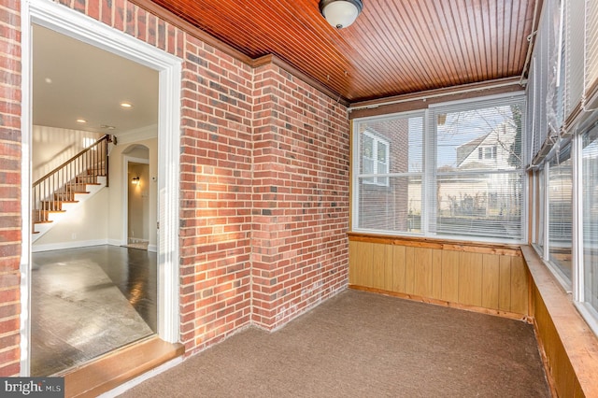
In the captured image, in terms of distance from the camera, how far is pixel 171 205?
2.44 metres

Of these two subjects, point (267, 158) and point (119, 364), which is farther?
point (267, 158)

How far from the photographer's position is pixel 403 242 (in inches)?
159

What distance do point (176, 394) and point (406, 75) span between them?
11.7ft

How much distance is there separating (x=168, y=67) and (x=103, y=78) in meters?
2.08

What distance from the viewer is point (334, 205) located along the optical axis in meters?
4.08

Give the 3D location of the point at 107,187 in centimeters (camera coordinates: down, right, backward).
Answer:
(-30, -492, -818)

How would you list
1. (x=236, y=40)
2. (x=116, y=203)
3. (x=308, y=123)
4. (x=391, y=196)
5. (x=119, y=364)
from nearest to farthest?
1. (x=119, y=364)
2. (x=236, y=40)
3. (x=308, y=123)
4. (x=391, y=196)
5. (x=116, y=203)

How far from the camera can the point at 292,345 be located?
2705mm

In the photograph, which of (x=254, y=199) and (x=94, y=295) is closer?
(x=254, y=199)

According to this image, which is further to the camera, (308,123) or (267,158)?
(308,123)

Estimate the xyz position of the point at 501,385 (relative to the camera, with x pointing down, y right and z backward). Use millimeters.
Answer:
(1267, 1375, -2158)

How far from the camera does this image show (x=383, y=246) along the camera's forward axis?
419cm

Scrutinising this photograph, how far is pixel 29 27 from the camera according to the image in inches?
67.9

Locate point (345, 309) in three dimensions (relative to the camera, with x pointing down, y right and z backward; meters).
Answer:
(1.24, 0.52, -3.56)

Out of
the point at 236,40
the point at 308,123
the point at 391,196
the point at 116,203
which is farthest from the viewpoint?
the point at 116,203

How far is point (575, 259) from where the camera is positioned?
1716 millimetres

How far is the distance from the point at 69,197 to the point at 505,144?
8821 mm

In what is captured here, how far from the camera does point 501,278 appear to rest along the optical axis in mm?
3471

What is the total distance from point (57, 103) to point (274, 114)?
414cm

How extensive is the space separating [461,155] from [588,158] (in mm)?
2213

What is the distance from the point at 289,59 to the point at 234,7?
0.89 m

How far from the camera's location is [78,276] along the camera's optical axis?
4.76 metres
